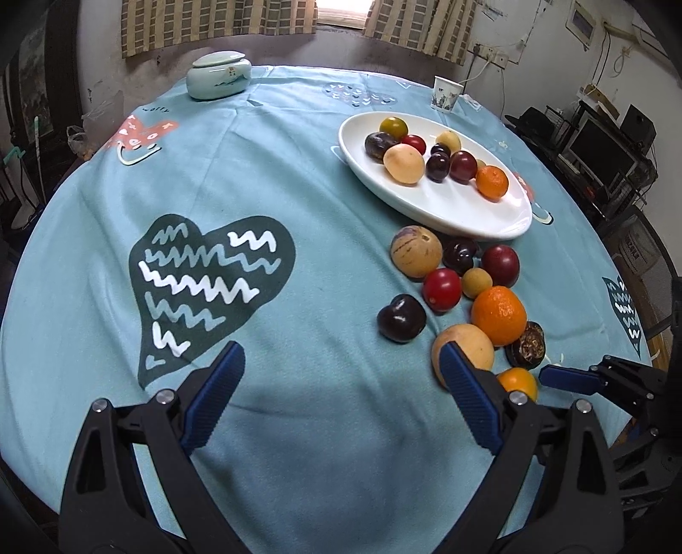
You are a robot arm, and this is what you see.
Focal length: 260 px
Give me the depth of the surface at [350, 330]. I need it in cm. Don't use digits.
seventeen centimetres
How big is the depth gap between the surface at [524, 157] and the surface at [245, 266]? I need it in cm. Don't use digits.
twenty-four centimetres
what is the distance from camera to the surface at [144, 213] minus the distance to the surface at [495, 325]
I need it in cm. Don't use digits.
four centimetres
Distance of the surface at [553, 201] from the lens? I need it in cm. Don't use digits.
thirty-five centimetres
So how far away from us is the surface at [336, 276] in this picture? I need it in cm. Don't use digits.
twenty centimetres
